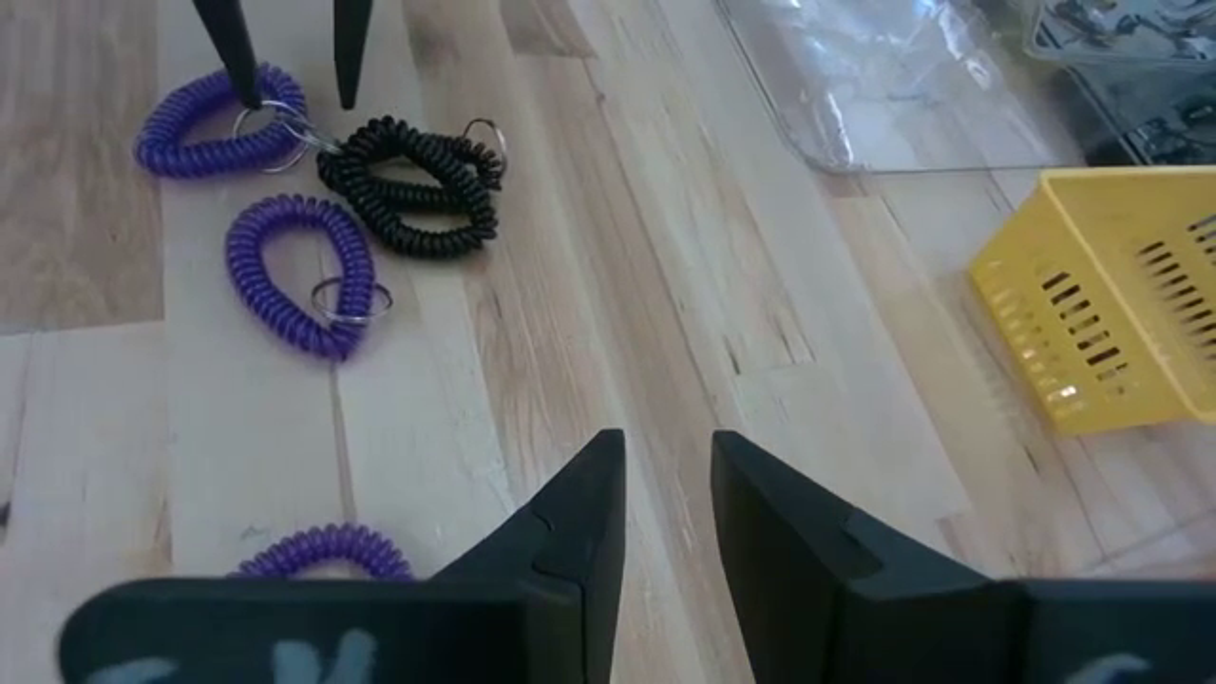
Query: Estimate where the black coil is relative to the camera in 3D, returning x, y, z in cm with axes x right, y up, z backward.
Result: (-5.3, 6.3, -21.1)
